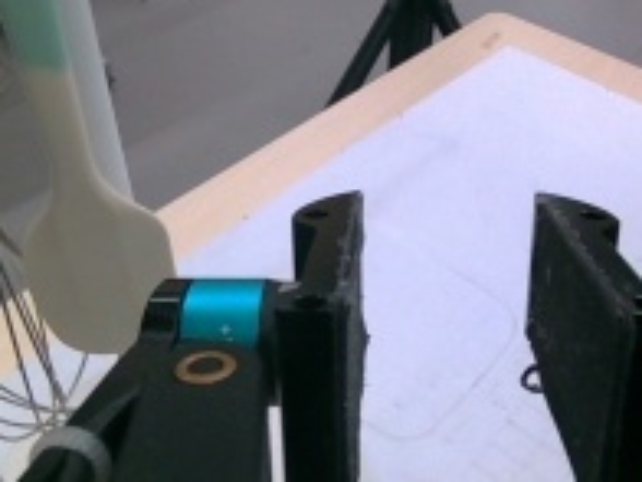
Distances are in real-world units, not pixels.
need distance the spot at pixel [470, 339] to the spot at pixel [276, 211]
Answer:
19.2 cm
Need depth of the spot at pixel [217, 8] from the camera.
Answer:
210.2 cm
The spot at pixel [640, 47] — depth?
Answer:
198.8 cm
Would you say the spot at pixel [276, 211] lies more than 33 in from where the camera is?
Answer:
no
